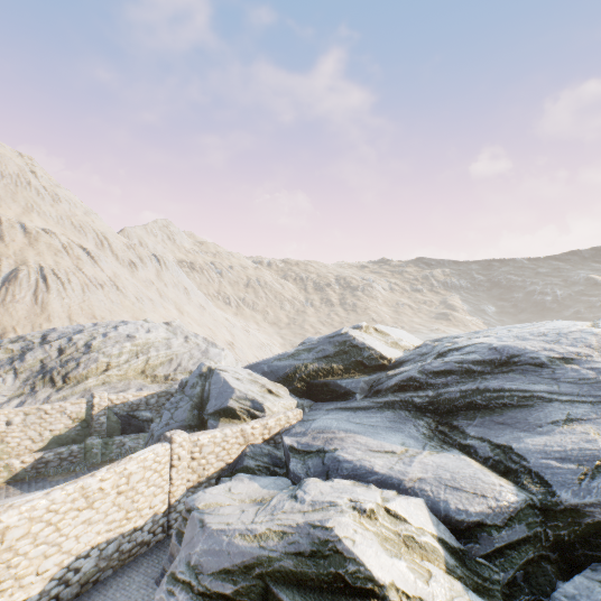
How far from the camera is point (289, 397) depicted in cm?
1887

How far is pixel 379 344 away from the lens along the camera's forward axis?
2185 centimetres

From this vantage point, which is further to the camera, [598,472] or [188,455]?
[188,455]

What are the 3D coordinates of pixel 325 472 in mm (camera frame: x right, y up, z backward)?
(812, -5408, -11610)

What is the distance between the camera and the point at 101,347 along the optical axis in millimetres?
26576

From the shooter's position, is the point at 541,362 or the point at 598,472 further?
the point at 541,362

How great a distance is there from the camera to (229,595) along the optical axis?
278 inches

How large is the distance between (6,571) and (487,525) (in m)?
10.9

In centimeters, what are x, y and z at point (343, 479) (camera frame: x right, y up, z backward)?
(130, -531, -1096)

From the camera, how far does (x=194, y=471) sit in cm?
1344

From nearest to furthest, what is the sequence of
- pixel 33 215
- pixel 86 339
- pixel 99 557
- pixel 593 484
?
pixel 593 484 → pixel 99 557 → pixel 86 339 → pixel 33 215

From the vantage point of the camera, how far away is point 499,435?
1133 cm

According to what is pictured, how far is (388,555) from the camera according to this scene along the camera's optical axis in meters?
7.19

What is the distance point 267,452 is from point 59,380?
52.6ft

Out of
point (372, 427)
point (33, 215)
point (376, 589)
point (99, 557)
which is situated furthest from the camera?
point (33, 215)

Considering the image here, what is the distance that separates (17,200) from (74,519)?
270 ft

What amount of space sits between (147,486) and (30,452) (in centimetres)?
984

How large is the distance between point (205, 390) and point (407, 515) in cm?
1187

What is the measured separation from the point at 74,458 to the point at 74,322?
37111 mm

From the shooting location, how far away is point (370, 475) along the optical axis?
10527 millimetres

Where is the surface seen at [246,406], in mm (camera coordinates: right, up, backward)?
(-2440, -4775, -16576)

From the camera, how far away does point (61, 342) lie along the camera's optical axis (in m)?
26.7
